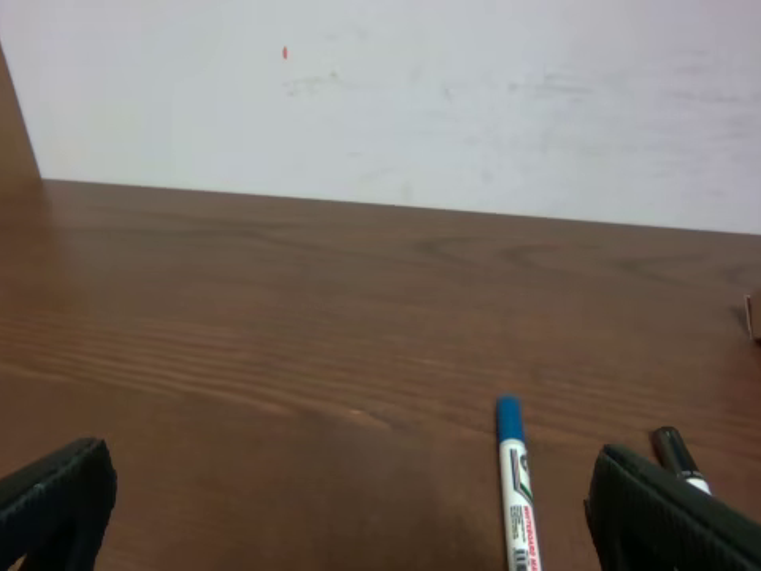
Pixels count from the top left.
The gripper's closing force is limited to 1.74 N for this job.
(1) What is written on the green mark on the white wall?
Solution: The mark is red or orange, with no visible writing.
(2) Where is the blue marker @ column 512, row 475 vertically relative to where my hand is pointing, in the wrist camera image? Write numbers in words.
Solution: down fourteen centimetres
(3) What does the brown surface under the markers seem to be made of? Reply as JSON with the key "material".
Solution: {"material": "wood"}
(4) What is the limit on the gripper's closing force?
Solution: 1.74 N
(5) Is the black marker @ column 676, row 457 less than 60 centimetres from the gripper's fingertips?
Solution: yes
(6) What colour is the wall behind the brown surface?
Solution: White
